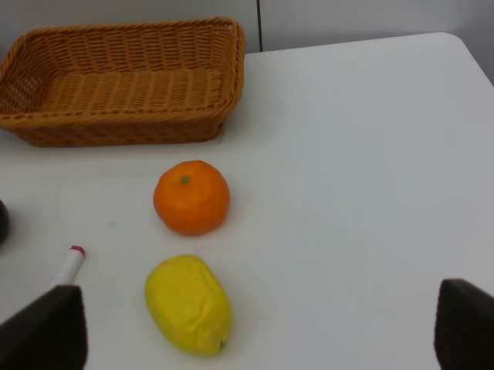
To place a cup beside the lemon near column 189, row 306 on the side away from the marker near column 65, row 277, should it go left or right of the lemon near column 189, row 306 in the image?
A. left
B. right

B

If one person said the orange-coloured fruit near column 191, row 200 is left of the marker near column 65, row 277 and another said the marker near column 65, row 277 is left of the orange-coloured fruit near column 191, row 200, which claim would be wrong, the second claim or the first claim?
A. the first claim
B. the second claim

A

Suppose the photo is turned upside down. Does the marker near column 65, row 277 end up nearer the top than the orange-coloured fruit near column 191, row 200?
A. no
B. yes

B

